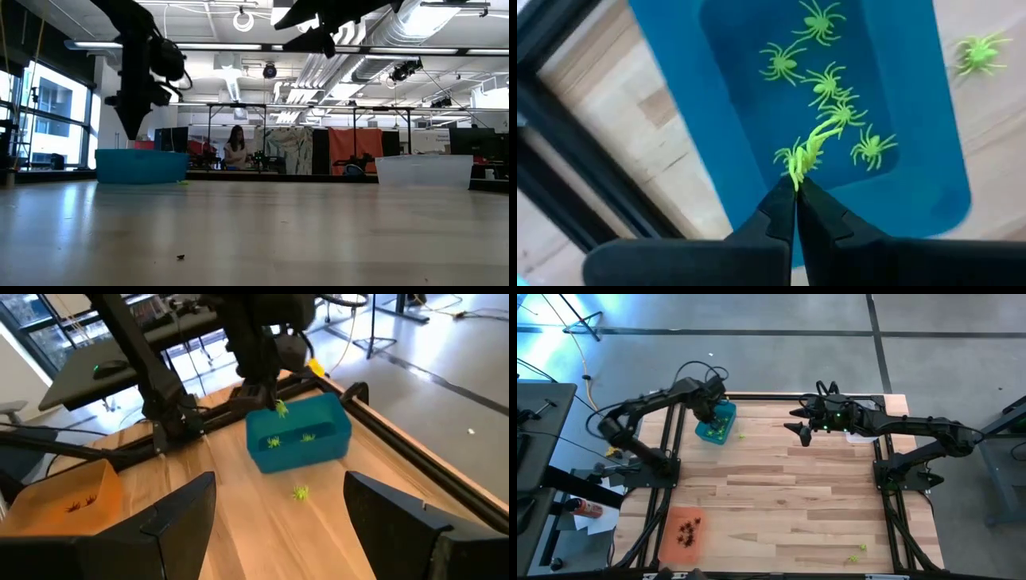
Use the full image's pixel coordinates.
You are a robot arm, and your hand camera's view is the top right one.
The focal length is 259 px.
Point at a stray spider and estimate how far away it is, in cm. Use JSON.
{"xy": [977, 52], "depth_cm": 16.7}
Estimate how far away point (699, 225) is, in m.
0.227
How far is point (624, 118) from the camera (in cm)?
20.5
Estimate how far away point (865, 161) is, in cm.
19.4
